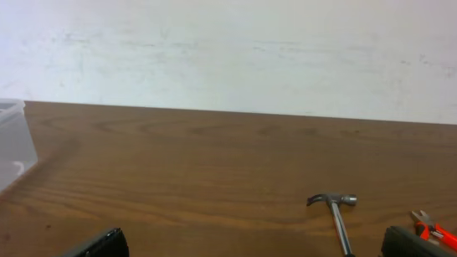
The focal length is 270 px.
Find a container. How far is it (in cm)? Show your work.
Pixel: (11, 157)
Endpoints: (10, 100), (10, 183)
Span in pixels = 183 - 100 = 83 px
True span ≈ 11.7 cm
Distance = focal length × true span / span in pixels = 270 × 11.7 / 83 = 38.1 cm
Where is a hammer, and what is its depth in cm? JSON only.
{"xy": [334, 199], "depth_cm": 35.9}
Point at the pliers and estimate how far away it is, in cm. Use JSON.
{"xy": [428, 228], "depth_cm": 31.4}
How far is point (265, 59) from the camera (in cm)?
54.1
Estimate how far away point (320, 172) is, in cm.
42.5
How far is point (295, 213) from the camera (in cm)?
34.5
